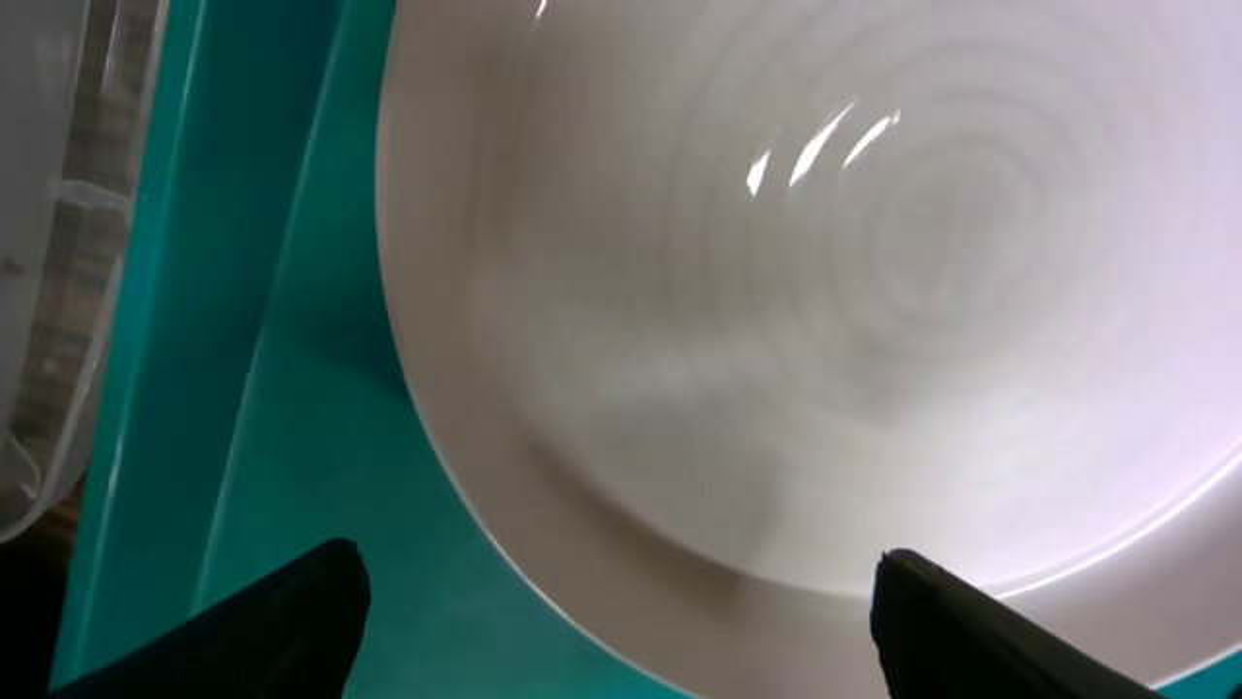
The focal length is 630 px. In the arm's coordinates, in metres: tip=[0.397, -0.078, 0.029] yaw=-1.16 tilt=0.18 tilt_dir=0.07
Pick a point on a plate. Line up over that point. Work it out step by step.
Plate: pixel (812, 241)
Spot straight below the gripper: (609, 489)
Gap right in the picture ≈ 0.035 m
Gap up in the picture ≈ 0.047 m
Picture right, in the arm's axes = (cos(yaw), sin(yaw)) = (cos(-1.16), sin(-1.16)) = (0.399, -0.917)
Picture up, in the arm's axes = (-sin(yaw), cos(yaw)) = (0.917, 0.399)
Move = gap right × picture right + gap up × picture up = 0.035 × (0.399, -0.917) + 0.047 × (0.917, 0.399) = (0.057, -0.013) m
Target = tip + move = (0.397, -0.078) + (0.057, -0.013) = (0.454, -0.091) m
Distance to move = √(0.057² + (-0.013)²) = 0.058 m
Lined up already (within 0.02 m)? 0.058 ≥ 0.02, so no
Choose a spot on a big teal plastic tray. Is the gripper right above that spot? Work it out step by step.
Big teal plastic tray: pixel (264, 457)
Spot straight below the gripper: (609, 489)
Gap right in the picture ≈ -0.067 m
Gap up in the picture ≈ 0.005 m
Picture right, in the arm's axes = (cos(yaw), sin(yaw)) = (cos(-1.16), sin(-1.16)) = (0.399, -0.917)
Picture up, in the arm's axes = (-sin(yaw), cos(yaw)) = (0.917, 0.399)
Move = gap right × picture right + gap up × picture up = -0.067 × (0.399, -0.917) + 0.005 × (0.917, 0.399) = (-0.022, 0.063) m
Target = tip + move = (0.397, -0.078) + (-0.022, 0.063) = (0.375, -0.015) m
Distance to move = √((-0.022)² + 0.063²) = 0.067 m
Lined up (within 0.02 m)? 0.067 ≥ 0.02, so no
